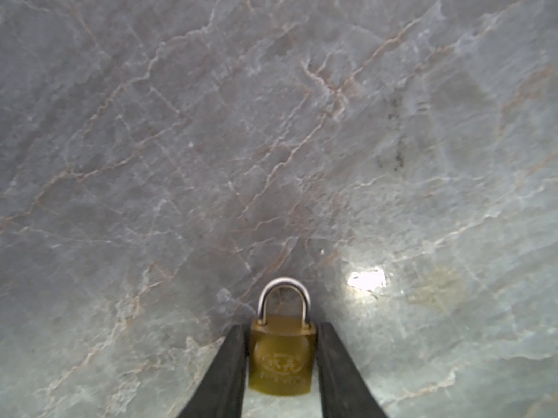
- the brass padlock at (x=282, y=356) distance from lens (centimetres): 8.9
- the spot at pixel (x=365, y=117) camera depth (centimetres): 8.6
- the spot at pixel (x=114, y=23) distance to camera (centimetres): 8.3
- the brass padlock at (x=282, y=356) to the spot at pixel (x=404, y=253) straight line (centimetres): 6.0
